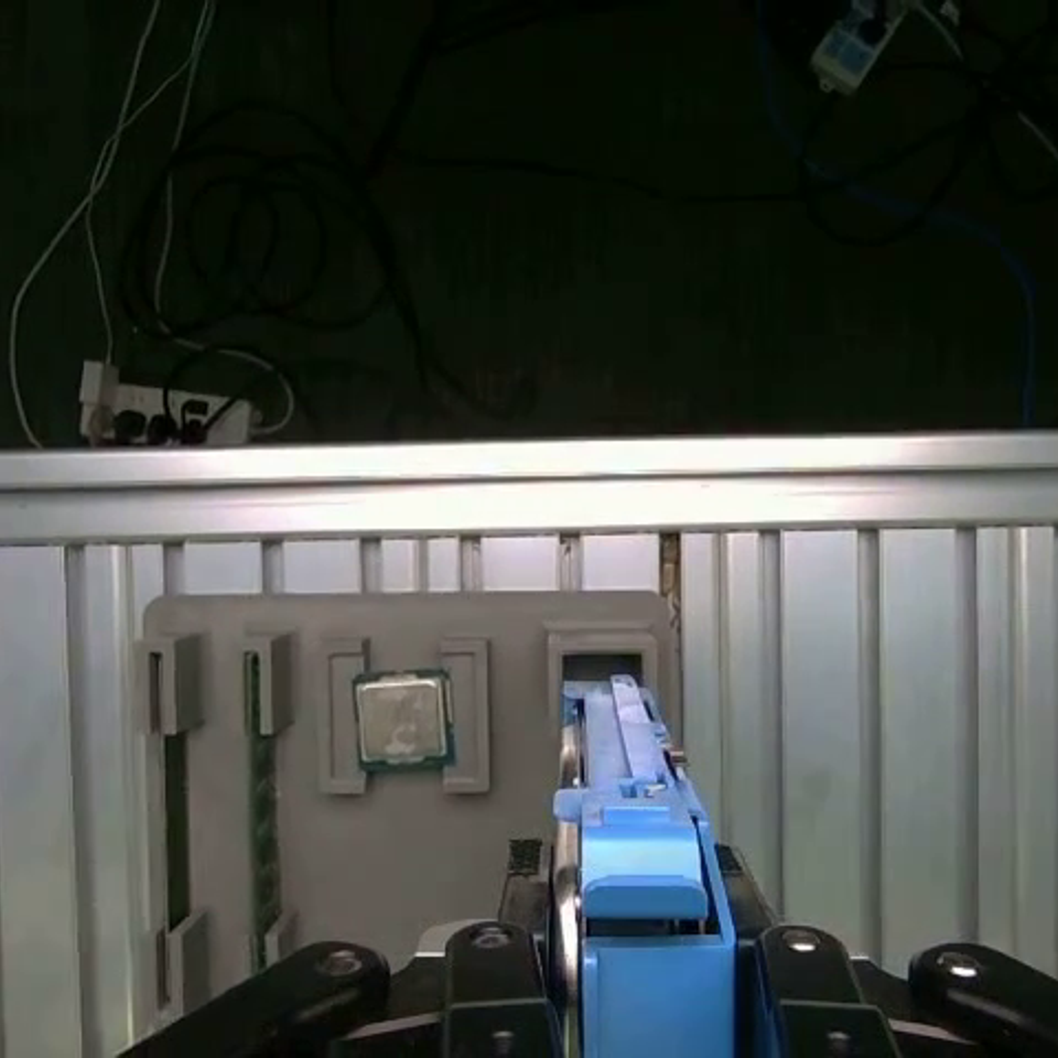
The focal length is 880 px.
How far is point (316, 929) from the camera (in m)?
0.34
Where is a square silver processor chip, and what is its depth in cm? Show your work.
Location: (402, 719)
Edge pixels: (401, 670), (406, 767)
Size in pixels = √((406 − 401)² + (767 − 670)²) = 97 px
Physical size ≈ 3.7 cm
Distance from the camera = focal length × physical size ÷ size in pixels = 880 × 3.7 ÷ 97 = 33.6 cm
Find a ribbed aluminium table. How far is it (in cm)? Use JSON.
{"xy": [977, 706], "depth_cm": 35.3}
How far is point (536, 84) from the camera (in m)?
1.17
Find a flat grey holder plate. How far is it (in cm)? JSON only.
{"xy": [499, 627], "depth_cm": 34.3}
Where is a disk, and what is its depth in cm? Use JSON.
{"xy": [633, 871], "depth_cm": 12.1}
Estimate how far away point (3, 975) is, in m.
0.35
